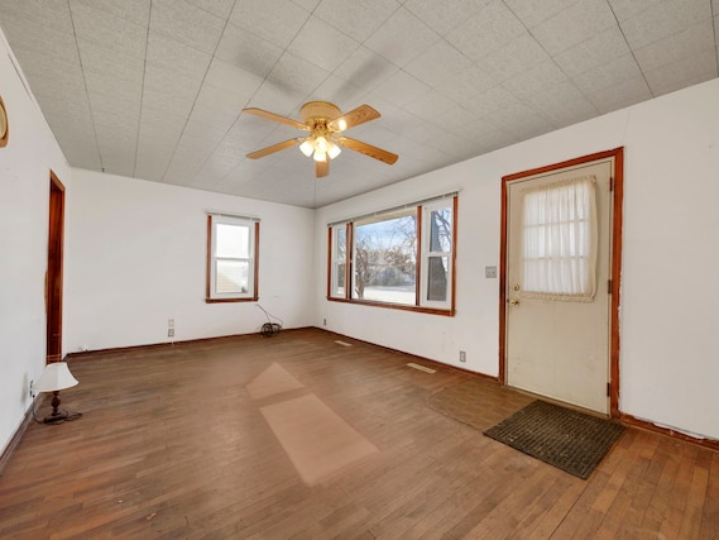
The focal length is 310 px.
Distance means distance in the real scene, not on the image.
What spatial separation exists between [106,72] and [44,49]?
1.00 ft

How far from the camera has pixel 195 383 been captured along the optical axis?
3.30 meters

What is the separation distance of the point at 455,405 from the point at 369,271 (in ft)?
9.81

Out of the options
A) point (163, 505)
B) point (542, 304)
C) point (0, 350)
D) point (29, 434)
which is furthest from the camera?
point (542, 304)

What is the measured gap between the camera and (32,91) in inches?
95.9

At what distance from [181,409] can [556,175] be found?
4.12 m

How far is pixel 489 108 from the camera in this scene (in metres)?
2.55

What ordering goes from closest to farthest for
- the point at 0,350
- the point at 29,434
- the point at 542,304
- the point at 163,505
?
the point at 163,505 < the point at 0,350 < the point at 29,434 < the point at 542,304

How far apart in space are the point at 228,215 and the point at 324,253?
194cm

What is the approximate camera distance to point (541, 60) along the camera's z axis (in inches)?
77.8

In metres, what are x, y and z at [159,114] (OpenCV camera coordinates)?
(-1.77, -1.38, 2.75)

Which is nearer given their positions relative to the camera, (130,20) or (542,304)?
(130,20)

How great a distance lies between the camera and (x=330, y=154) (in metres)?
2.54

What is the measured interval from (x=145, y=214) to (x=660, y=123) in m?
6.17

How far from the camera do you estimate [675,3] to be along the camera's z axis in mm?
1539

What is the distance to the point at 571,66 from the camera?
6.65ft

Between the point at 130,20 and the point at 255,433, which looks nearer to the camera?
the point at 130,20

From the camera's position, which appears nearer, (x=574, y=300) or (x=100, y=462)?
(x=100, y=462)

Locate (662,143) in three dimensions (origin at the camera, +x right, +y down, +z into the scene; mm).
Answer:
(2380, -991, 2343)

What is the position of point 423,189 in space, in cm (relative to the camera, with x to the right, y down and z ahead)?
(91, -114, 428)

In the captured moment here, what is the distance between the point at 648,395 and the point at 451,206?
2.64m

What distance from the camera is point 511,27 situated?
173 centimetres

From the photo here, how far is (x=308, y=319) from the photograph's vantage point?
21.6 feet
